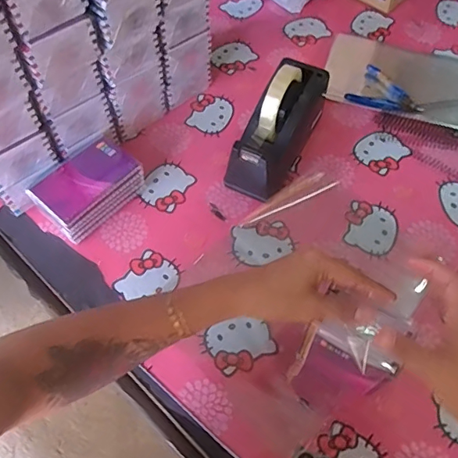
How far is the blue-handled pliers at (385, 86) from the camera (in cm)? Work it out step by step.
Edge pixels: (365, 67), (422, 111)
True span parallel to the image plane: about 11.8 cm
Apparent span = sqrt((422 - 365)^2 + (111 - 67)^2) = 72 px
Focal length: about 470 px
Depth = focal length * true span / apparent span = 470 * 11.8 / 72 = 77.0 cm
